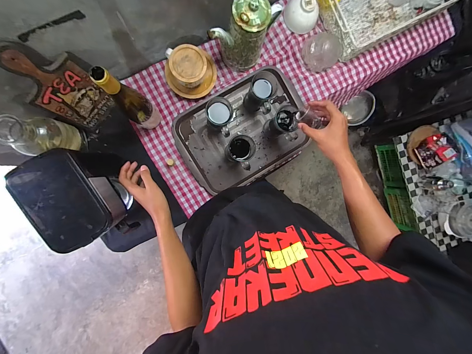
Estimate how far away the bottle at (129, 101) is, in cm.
52.3
